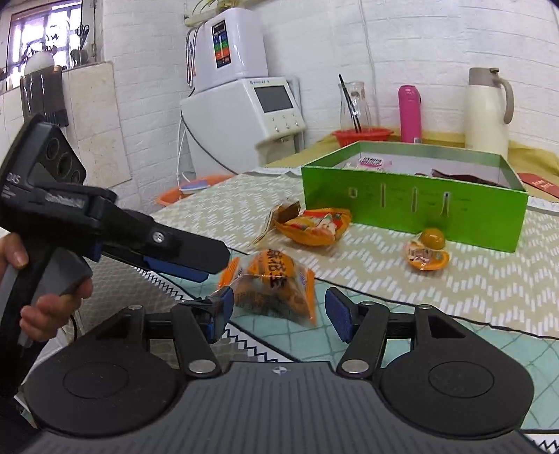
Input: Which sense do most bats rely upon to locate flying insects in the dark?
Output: Most bats rely upon hearing, using echolocation to locate flying insects in the dark.
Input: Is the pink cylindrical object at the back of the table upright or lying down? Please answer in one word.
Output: Upright
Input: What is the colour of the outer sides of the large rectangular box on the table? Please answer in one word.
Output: Green
Input: How much distance separates the camera from the orange packet at x=314, y=225, in cm?
Output: 26.5 centimetres.
Input: Point x=188, y=202 — depth, in cm?
Output: 51.2 centimetres.
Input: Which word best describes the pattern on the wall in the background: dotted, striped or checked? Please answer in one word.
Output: Dotted
Input: The green box at x=419, y=213 further away than point x=317, y=59? Reply YES or NO.
Output: NO.
Input: Checking: how far is point x=390, y=97 from the white appliance at x=245, y=115, in cm?
Output: 47.2 centimetres.
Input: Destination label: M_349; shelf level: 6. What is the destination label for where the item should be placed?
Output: The label is M_349.
